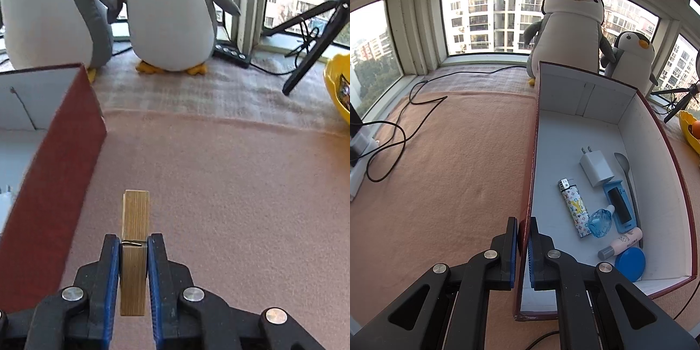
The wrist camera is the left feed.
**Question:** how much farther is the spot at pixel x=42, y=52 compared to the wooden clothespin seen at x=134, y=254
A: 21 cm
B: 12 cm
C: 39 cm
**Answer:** A

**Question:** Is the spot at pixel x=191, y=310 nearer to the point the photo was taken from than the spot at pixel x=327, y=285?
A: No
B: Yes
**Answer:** B

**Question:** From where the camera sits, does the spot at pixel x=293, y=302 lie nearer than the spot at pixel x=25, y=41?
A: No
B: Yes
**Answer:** B

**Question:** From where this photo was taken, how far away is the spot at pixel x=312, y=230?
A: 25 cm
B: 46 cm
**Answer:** A

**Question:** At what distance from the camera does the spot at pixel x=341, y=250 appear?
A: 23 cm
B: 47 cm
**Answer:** A

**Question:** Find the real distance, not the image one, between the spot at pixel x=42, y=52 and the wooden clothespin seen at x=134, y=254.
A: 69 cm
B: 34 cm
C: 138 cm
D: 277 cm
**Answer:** B

